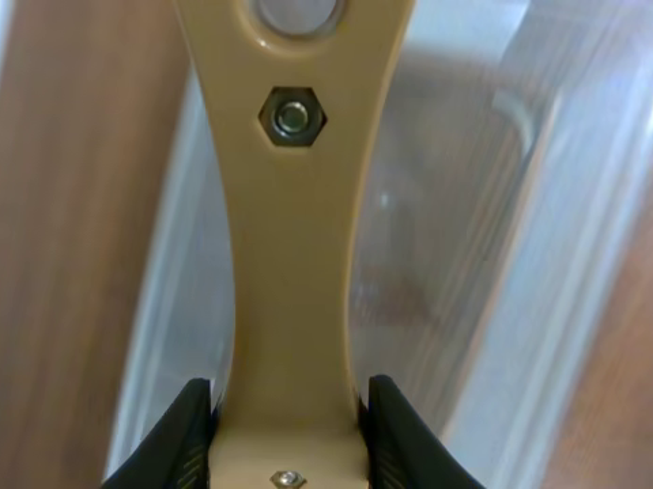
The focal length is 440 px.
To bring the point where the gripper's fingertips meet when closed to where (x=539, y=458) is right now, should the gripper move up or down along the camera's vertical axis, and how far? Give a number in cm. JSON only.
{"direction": "down", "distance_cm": 9.8}

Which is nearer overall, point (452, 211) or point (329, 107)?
point (329, 107)

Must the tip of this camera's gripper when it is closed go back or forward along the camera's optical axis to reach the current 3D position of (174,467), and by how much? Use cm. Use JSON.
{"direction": "back", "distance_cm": 3.1}

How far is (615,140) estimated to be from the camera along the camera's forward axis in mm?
260

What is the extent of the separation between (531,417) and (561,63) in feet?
0.693

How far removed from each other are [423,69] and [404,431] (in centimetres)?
25.0

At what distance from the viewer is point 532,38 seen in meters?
0.264

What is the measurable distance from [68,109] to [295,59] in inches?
13.02

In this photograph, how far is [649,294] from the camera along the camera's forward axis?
0.861 ft

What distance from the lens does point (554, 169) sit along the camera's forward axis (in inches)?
10.50

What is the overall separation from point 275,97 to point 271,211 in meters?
0.018

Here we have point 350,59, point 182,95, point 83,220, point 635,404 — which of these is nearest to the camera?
point 350,59

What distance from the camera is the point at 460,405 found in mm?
285

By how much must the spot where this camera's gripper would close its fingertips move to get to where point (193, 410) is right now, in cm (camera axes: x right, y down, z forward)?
(-1.5, -0.5, -1.9)

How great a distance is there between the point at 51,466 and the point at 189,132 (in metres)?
0.299

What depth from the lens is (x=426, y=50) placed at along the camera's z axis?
27.5cm

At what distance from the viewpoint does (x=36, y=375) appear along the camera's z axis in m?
0.344

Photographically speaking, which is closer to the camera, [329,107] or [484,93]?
[329,107]

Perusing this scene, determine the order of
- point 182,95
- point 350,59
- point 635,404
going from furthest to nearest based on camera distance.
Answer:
point 182,95
point 635,404
point 350,59

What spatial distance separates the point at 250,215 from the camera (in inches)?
2.90

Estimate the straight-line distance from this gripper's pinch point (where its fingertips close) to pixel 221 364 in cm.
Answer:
23.3

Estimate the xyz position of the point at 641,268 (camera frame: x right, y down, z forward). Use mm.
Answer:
(178, 14, 262)

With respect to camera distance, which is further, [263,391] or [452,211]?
[452,211]

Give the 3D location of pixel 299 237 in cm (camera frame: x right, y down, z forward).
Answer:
(-0.5, -0.1, 7.5)

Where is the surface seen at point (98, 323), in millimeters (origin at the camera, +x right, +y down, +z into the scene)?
(-177, 62, 330)

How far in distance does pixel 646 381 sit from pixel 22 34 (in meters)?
0.491

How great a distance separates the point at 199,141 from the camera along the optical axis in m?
0.305
